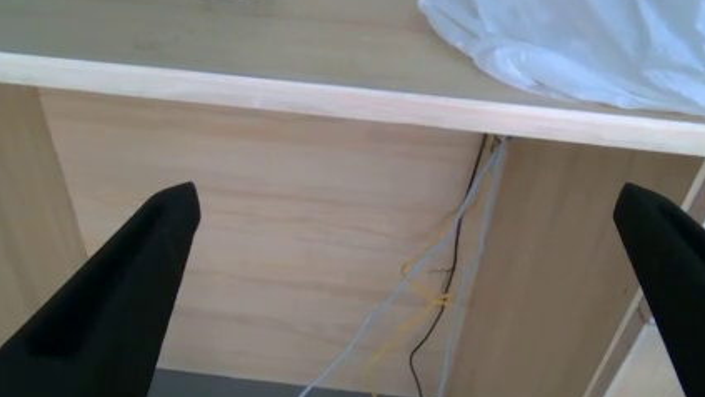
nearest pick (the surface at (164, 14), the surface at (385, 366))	The surface at (164, 14)
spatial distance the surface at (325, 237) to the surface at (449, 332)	30 cm
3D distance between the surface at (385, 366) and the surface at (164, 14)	86 cm
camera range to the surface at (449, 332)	99 cm
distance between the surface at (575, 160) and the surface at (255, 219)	57 cm
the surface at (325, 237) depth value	93 cm
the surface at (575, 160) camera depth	51 cm
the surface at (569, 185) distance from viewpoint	52 cm
